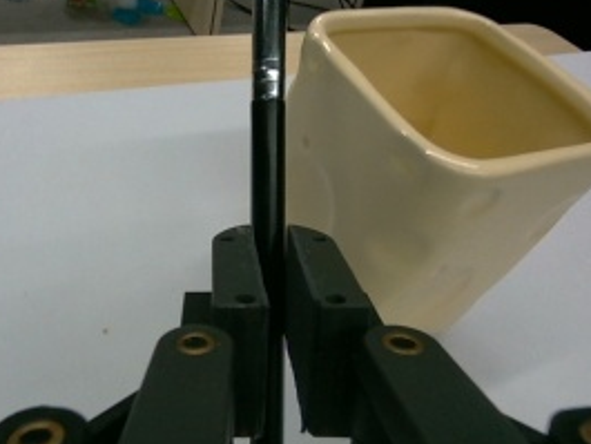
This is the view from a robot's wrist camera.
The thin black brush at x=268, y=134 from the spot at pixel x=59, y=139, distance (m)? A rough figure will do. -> That's roughly 0.20 metres.
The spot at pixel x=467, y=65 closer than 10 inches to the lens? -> yes
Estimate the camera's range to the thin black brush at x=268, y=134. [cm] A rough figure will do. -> It's about 9 centimetres away.
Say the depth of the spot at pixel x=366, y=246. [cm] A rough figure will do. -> Approximately 15 centimetres.
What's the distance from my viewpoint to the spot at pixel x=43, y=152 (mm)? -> Its depth is about 235 millimetres.
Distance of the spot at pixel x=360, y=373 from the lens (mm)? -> 72 millimetres.
